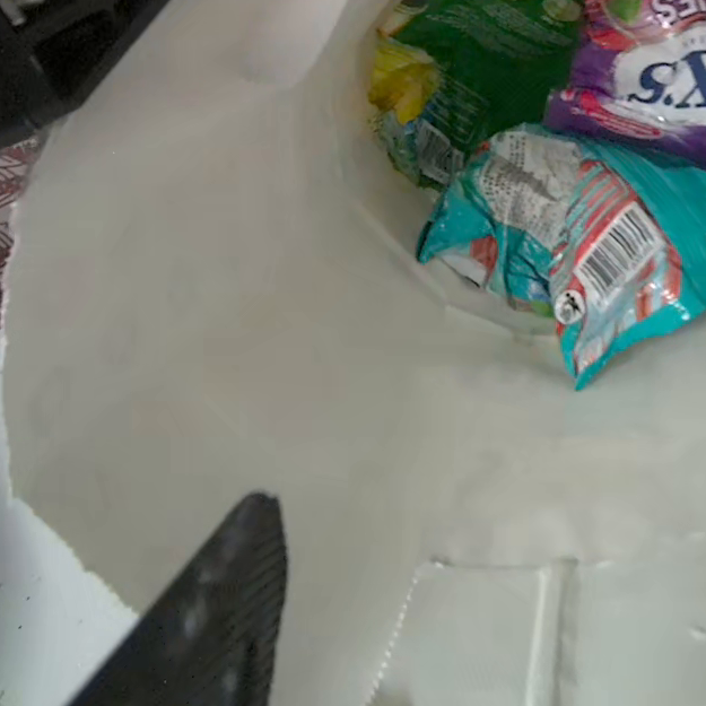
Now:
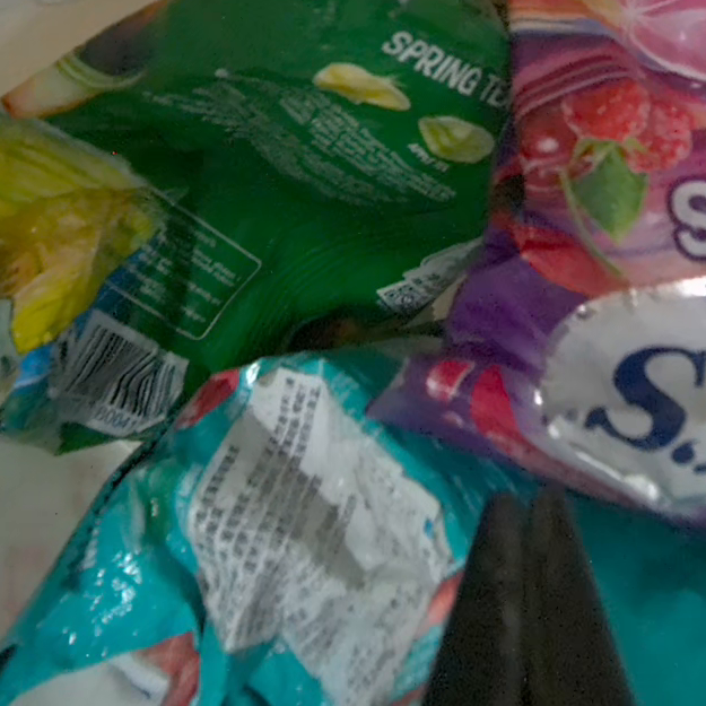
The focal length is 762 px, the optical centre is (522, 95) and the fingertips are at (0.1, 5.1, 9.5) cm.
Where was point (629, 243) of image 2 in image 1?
[636, 24]
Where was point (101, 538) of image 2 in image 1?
[440, 193]
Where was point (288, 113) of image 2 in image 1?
[486, 12]
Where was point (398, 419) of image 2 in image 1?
[556, 123]
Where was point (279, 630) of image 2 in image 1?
[526, 225]
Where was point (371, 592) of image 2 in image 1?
[560, 203]
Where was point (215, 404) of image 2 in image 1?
[481, 152]
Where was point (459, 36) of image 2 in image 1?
out of view
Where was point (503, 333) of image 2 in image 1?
[591, 78]
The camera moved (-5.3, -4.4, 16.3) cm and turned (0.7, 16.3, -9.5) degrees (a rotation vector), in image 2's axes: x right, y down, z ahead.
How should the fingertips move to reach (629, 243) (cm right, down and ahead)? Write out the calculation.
Match in image 1: (636, 24)
Lens distortion: small, but non-square pixels can throw off triangulation
Estimated depth ≈ 12.5 cm
Right of the camera = (x - centre x) × depth / focal length = (629 - 522) × 12.5 / 762 = 1.8 cm
Down from the camera = (y - centre y) × depth / focal length = (243 - 95) × 12.5 / 762 = 2.4 cm
From the fingertips = (right, down, depth) - fingertips = (1.8, 2.4, 12.5) - (0.1, 5.1, 9.5) = (1.7, -2.7, 3.0) cm
Between the fingers? no
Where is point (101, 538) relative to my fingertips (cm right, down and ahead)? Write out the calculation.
Match in image 1: (440, 193)
Lens distortion: small
With the camera's turn undone = (440, 193) rotated by (-0.7, -16.3, 9.5) degrees = (190, 176)
Shift in y = 176 - 538 = -362 px
Pixels from centre = 176 - 95 = 81 px
Depth = (focal length × move down - pixels from centre × move ahead) / shift = (762 × (-4.4) - 81 × 16.3) / (-362) = (-3352.8 - 1320.3) / (-362) = -4673.1 / (-362) = 12.9 cm
Right of the camera ≈ -7.2 cm
Down from the camera ≈ 7.0 cm
From the fingertips = (right, down, depth) - fingertips = (-7.2, 7.0, 12.9) - (0.1, 5.1, 9.5) = (-7.3, 1.9, 3.4) cm
Between the fingers? no
